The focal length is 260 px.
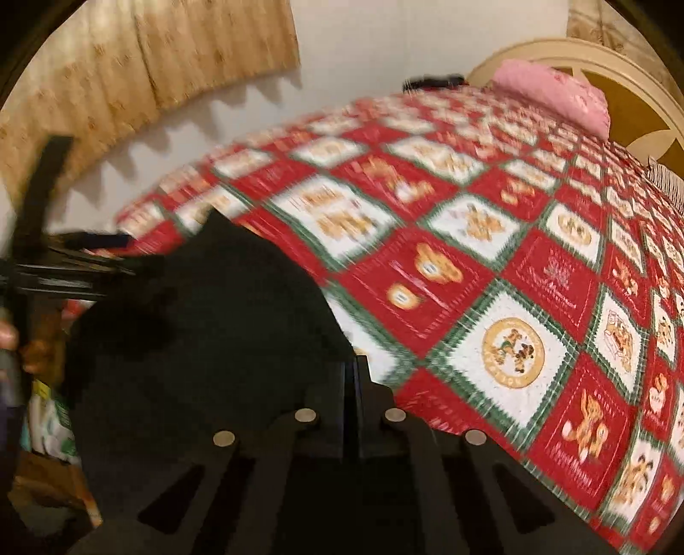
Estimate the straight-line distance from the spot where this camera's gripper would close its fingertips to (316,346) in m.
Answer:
0.045

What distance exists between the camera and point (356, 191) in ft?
0.919

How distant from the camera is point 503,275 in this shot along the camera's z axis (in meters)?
0.191

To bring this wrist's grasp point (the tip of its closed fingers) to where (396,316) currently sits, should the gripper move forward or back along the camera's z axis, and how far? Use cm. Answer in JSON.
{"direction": "forward", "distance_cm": 5.3}

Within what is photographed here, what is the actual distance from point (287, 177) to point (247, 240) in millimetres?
127

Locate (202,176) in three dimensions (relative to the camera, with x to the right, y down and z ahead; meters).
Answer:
(-0.233, -0.190, 0.354)

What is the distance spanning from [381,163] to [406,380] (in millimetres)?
281

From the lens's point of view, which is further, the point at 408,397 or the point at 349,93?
the point at 349,93

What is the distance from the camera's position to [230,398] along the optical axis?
0.493ft

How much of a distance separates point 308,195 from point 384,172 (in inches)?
3.97

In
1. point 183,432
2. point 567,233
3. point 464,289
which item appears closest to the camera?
point 183,432

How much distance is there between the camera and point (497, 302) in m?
0.177

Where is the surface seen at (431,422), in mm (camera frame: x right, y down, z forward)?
(51, 77, 137)

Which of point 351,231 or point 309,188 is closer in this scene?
point 351,231

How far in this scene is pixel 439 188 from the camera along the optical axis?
27.2cm

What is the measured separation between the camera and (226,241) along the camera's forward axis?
0.241 meters

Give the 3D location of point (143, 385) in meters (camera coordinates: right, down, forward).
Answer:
(-0.160, 0.073, 0.153)

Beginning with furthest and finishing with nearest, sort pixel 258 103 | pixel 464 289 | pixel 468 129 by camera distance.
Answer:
pixel 258 103 > pixel 468 129 > pixel 464 289

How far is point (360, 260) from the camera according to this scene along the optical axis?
21.7 centimetres

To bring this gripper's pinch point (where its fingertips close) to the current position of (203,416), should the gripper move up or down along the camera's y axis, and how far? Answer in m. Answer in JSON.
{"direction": "down", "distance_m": 0.046}

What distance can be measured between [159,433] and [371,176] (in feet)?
1.104

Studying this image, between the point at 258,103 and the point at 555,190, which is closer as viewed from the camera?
the point at 555,190

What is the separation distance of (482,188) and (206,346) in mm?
327

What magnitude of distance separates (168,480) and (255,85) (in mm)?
1484

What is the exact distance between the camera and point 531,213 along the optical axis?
23.5cm

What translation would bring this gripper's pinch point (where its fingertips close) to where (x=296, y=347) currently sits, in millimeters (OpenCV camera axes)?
(-34, 0, 41)

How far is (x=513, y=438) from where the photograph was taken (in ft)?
0.396
